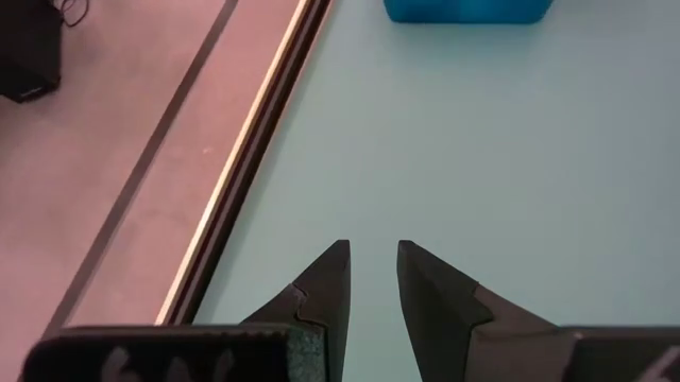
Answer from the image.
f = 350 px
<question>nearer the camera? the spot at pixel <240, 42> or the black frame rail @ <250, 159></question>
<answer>The black frame rail @ <250, 159></answer>
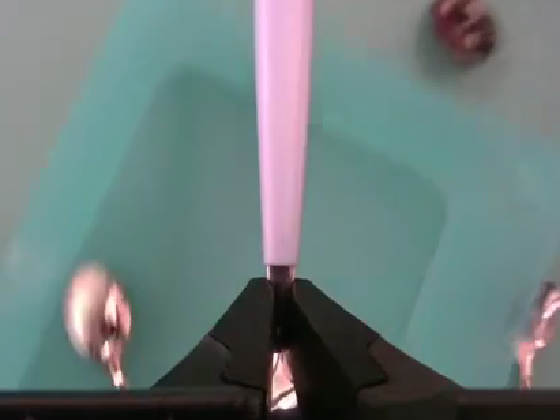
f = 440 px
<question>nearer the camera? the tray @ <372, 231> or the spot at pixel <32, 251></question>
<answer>The spot at pixel <32, 251></answer>
